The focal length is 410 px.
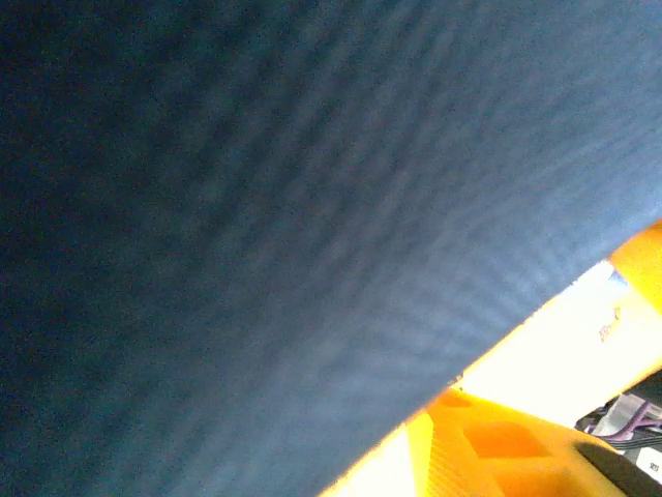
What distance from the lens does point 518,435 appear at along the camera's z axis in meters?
0.071

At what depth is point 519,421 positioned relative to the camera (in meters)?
0.072

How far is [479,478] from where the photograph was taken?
0.058 m
